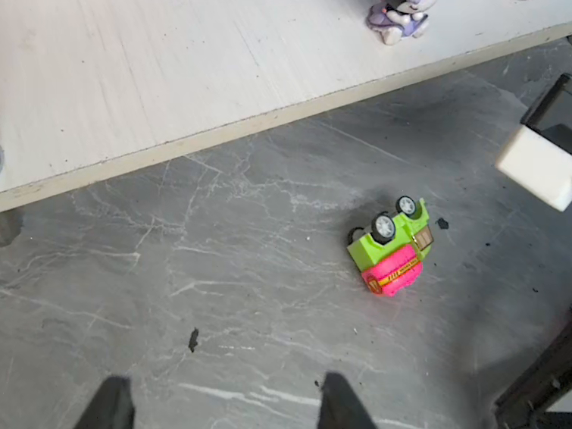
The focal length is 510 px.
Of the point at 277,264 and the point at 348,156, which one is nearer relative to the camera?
the point at 277,264

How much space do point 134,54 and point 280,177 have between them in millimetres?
117

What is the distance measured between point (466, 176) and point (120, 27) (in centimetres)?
24.1

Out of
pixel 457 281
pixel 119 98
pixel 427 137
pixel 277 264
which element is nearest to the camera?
pixel 119 98

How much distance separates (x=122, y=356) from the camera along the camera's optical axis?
266 mm

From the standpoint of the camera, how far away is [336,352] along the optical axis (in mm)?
292

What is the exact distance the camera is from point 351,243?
0.30m

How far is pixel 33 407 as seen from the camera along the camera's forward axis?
24.9 cm

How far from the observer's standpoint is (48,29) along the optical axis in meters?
0.26

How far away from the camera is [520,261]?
1.112 feet

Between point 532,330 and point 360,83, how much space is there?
6.40 inches

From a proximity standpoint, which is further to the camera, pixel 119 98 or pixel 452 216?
pixel 452 216

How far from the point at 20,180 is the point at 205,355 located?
124mm

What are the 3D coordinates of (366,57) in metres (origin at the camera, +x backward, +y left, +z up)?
(-0.294, -0.046, 0.086)

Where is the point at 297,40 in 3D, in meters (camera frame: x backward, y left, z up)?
(-0.289, -0.006, 0.096)

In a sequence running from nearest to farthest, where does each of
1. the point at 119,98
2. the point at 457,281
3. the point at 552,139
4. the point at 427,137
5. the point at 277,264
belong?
the point at 552,139
the point at 119,98
the point at 277,264
the point at 457,281
the point at 427,137

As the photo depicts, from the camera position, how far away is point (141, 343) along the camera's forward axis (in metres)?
0.27

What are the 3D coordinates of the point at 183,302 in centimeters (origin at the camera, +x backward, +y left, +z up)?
(-28.3, 5.7, -4.2)

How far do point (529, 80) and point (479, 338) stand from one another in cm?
20.4

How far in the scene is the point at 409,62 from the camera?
0.982 ft

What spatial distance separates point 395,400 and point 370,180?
0.388ft

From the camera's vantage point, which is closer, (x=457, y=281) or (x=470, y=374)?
(x=470, y=374)

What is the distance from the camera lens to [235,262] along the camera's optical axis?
0.977 feet
